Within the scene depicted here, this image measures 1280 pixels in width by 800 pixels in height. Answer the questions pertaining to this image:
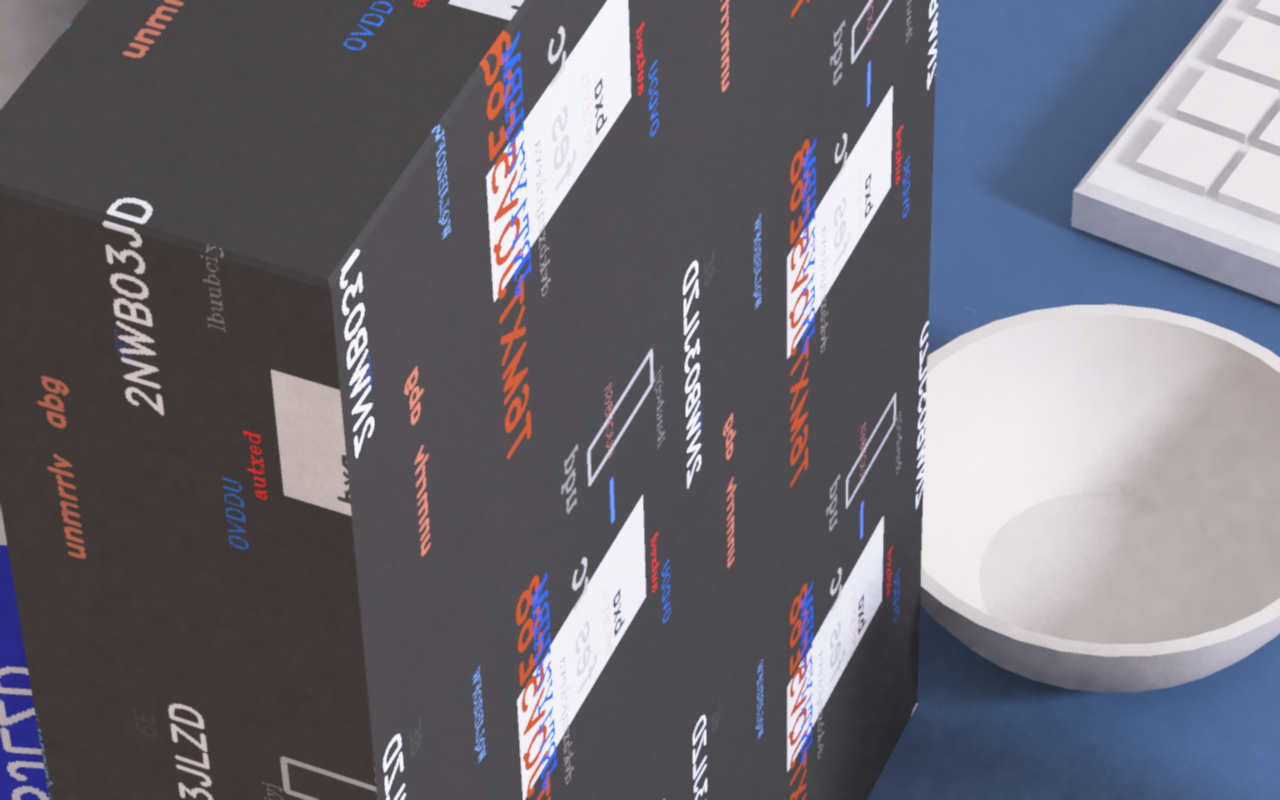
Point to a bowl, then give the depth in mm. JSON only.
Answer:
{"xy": [1103, 496], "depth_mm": 946}

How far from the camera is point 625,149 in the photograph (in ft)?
2.17

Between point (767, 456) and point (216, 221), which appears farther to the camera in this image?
point (767, 456)

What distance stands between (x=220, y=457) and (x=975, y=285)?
41.0 cm

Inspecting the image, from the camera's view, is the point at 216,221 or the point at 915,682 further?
the point at 915,682

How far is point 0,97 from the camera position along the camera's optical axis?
2.293ft

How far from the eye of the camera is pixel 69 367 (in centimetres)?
60.6

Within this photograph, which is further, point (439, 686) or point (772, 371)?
point (772, 371)

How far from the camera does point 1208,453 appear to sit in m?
0.94

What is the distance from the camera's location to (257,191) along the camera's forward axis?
1.925 feet

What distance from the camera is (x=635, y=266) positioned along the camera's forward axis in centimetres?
68.1

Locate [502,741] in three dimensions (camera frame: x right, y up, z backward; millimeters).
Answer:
(-20, -49, -684)

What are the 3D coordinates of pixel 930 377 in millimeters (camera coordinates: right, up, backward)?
(56, 4, -930)

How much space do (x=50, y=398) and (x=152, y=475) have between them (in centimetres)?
1.6

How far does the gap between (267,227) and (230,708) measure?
8.6 centimetres

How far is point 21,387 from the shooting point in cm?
61.3

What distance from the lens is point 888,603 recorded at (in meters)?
0.87

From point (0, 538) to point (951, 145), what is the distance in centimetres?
34.0
